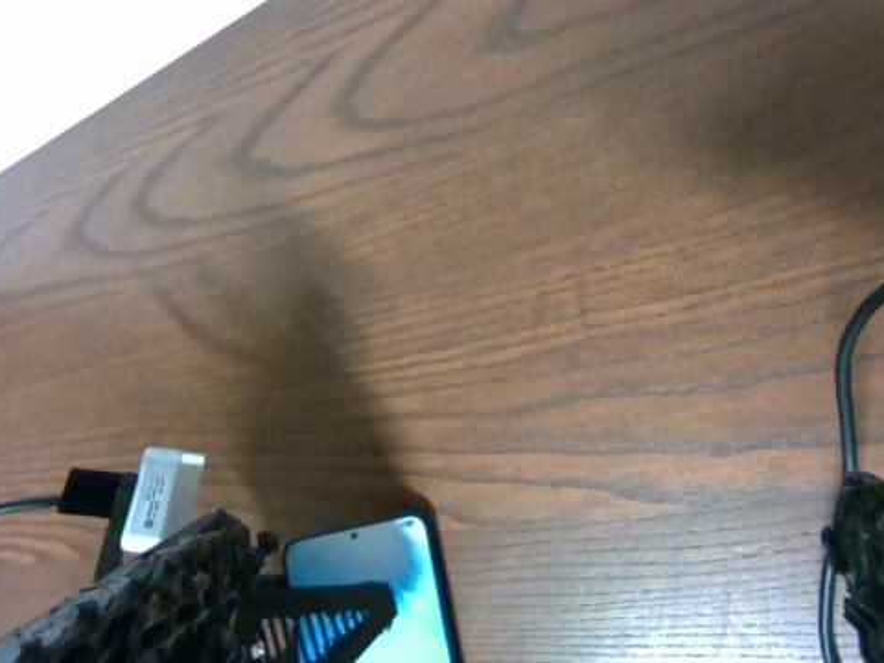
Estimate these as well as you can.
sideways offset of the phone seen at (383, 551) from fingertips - left 0.068 m
